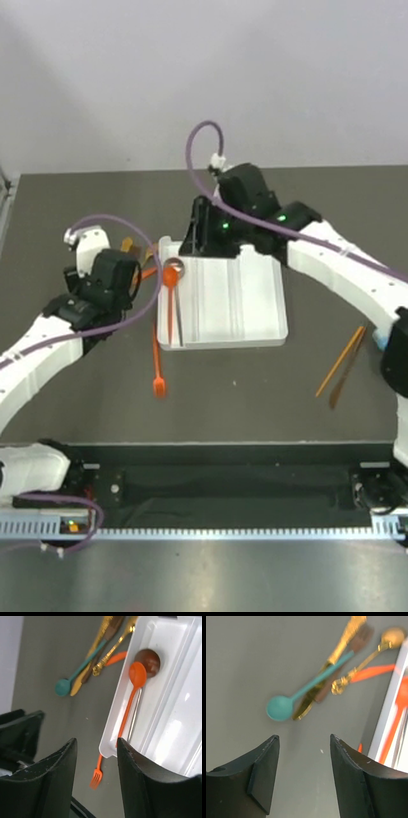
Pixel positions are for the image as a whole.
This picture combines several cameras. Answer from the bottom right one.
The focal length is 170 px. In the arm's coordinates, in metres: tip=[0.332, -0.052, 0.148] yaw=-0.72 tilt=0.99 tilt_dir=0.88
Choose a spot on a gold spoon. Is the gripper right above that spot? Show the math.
Gold spoon: at (391, 637)
Going straight down, the gripper lands at: (309, 738)
Error right in the image ≈ 0.140 m
Error up in the image ≈ 0.167 m
Image right, in the arm's axes = (cos(yaw), sin(yaw)) = (cos(-0.72), sin(-0.72)) = (0.752, -0.659)
Image up, in the arm's axes = (-sin(yaw), cos(yaw)) = (0.659, 0.752)
Move = error right * image right + error up * image up = 0.140 * (0.752, -0.659) + 0.167 * (0.659, 0.752) = (0.215, 0.033) m
Goal = tip + move = (0.332, -0.052) + (0.215, 0.033) = (0.547, -0.019) m
Distance to move = sqrt(0.215^2 + 0.033^2) = 0.218 m
Lined up (within 0.02 m)? 0.218 >= 0.02, so no
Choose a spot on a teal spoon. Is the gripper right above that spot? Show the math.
Teal spoon: at (279, 707)
Going straight down, the gripper lands at: (309, 738)
Error right in the image ≈ -0.048 m
Error up in the image ≈ 0.051 m
Image right, in the arm's axes = (cos(yaw), sin(yaw)) = (cos(-0.72), sin(-0.72)) = (0.752, -0.659)
Image up, in the arm's axes = (-sin(yaw), cos(yaw)) = (0.659, 0.752)
Move = error right * image right + error up * image up = -0.048 * (0.752, -0.659) + 0.051 * (0.659, 0.752) = (-0.002, 0.070) m
Goal = tip + move = (0.332, -0.052) + (-0.002, 0.070) = (0.330, 0.018) m
Distance to move = sqrt((-0.002)^2 + 0.070^2) = 0.070 m
Lined up (within 0.02 m)? 0.070 >= 0.02, so no
